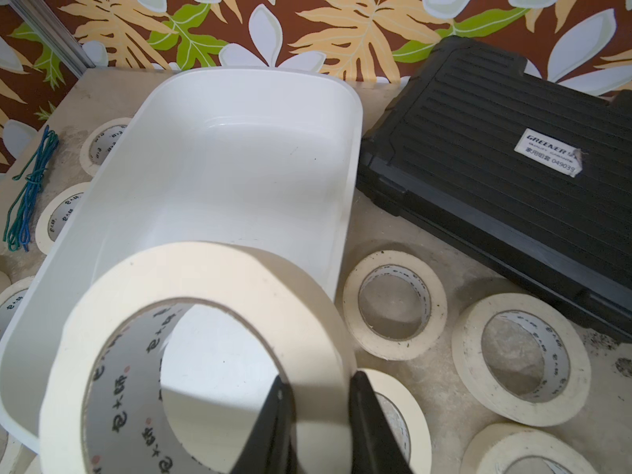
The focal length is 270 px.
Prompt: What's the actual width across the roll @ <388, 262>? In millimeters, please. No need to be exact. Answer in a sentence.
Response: To fit around the roll @ <388, 262>, the fingers should spread 115 mm.

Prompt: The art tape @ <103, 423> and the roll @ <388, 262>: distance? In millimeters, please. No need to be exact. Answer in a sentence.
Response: The 3D distance between the art tape @ <103, 423> and the roll @ <388, 262> comes to 276 mm.

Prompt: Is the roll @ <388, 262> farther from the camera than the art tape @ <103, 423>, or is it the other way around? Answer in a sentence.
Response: Between the roll @ <388, 262> and the art tape @ <103, 423>, the more distant from the lens is the roll.

